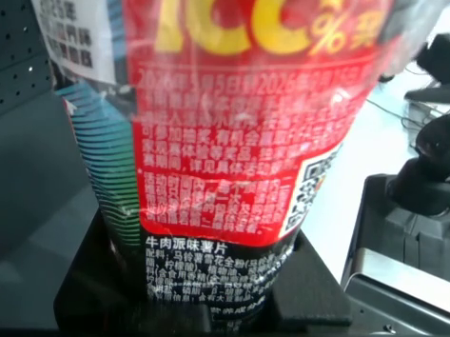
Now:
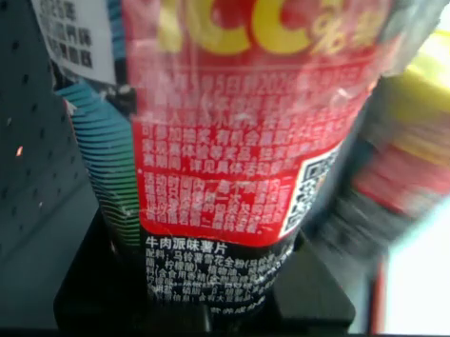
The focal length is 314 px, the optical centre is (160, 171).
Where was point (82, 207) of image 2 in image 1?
[15, 115]
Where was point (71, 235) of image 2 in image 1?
[2, 132]
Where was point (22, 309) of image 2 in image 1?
out of view
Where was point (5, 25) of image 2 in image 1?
out of view
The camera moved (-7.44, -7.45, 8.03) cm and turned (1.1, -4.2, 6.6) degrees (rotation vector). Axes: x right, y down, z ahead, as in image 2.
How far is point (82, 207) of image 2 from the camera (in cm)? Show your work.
Same point in image 1: (15, 115)
Lens distortion: small
Corrected for the turn = (15, 115) rotated by (-1.1, 4.2, -6.6) degrees = (37, 138)
Disparity in y = 138 − 207 = -69 px
Pixels from centre = 138 − 171 = -33 px
Depth = (focal length × move down − pixels from centre × move ahead) / disparity = (314 × (-7.45) − (-33) × 8.03) / (-69) = (-2339.3 − (-264.99)) / (-69) = -2074.31 / (-69) = 30.1 cm
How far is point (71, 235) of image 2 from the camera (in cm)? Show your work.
Same point in image 1: (2, 132)
Lens distortion: small
Corrected for the turn = (2, 132) rotated by (-1.1, 4.2, -6.6) degrees = (27, 156)
Disparity in y = 156 − 235 = -79 px
Pixels from centre = 156 − 171 = -15 px
Depth = (focal length × move down − pixels from centre × move ahead) / disparity = (314 × (-7.45) − (-15) × 8.03) / (-79) = (-2339.3 − (-120.45)) / (-79) = -2218.85 / (-79) = 28.1 cm
